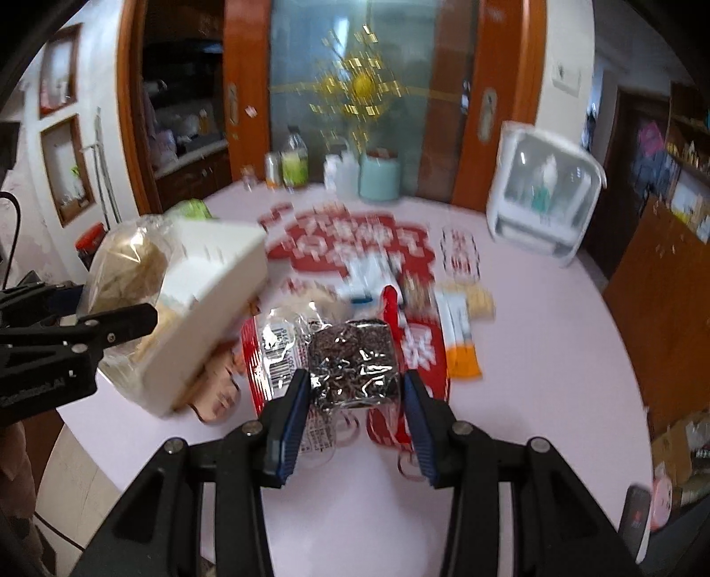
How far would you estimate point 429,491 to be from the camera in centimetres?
22.3

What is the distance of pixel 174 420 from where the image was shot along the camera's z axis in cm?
25.3

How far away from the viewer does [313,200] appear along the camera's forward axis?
696mm

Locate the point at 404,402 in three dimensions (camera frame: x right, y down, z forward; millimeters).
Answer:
(19, 39, 103)

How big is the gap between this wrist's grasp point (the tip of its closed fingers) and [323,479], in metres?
0.175

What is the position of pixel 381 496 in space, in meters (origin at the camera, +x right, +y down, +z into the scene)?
(0.025, 0.189, 0.220)

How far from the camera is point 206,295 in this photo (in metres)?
0.288

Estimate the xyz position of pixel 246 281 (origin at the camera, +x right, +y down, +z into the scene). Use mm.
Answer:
(-160, -36, 371)

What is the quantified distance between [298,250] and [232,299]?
0.203 metres

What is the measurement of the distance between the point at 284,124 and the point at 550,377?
0.939 metres

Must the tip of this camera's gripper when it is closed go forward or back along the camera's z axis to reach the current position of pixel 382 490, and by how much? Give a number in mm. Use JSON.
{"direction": "forward", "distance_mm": 96}

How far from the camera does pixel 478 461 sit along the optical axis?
0.197 ft

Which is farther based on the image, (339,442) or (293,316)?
(339,442)

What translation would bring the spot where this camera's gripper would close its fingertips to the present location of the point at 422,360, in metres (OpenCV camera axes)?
(0.085, 0.036, 0.215)

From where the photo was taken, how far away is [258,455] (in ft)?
0.221

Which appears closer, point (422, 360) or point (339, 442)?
point (339, 442)

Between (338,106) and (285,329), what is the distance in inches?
30.64

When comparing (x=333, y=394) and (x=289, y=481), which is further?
(x=289, y=481)

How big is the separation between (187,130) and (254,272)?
1665mm

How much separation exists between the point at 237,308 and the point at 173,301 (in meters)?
0.144

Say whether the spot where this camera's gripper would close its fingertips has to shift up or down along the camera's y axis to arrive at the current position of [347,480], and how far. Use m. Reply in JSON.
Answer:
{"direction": "down", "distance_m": 0.139}

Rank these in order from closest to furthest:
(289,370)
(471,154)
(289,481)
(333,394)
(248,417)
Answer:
1. (333,394)
2. (289,370)
3. (289,481)
4. (248,417)
5. (471,154)

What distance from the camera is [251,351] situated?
0.132 meters

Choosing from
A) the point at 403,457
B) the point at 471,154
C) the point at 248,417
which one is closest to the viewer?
the point at 403,457

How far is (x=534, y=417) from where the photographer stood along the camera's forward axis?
0.279 metres

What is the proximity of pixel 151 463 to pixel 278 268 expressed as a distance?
1.449 feet

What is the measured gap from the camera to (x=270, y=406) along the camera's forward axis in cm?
8.7
